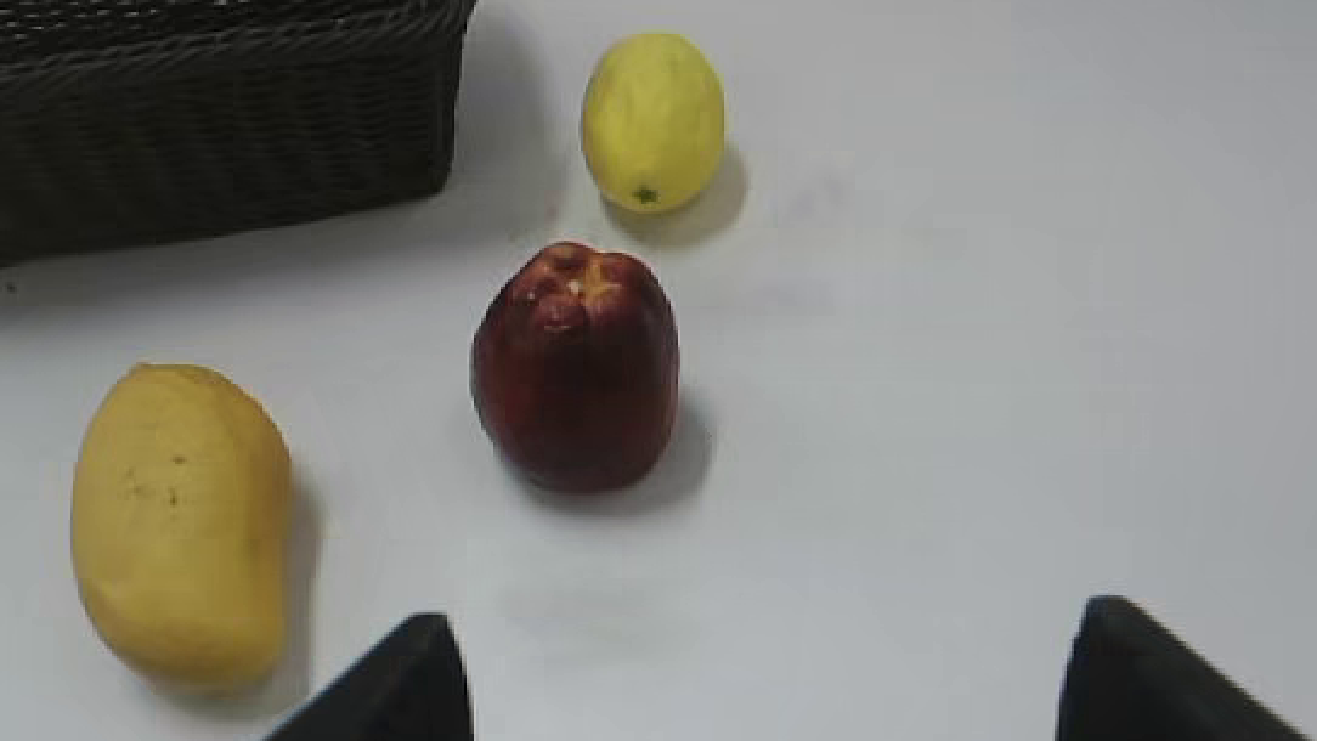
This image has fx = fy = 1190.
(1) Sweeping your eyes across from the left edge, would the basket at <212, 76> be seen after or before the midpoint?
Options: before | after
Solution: before
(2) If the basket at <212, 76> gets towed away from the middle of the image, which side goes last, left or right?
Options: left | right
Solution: right
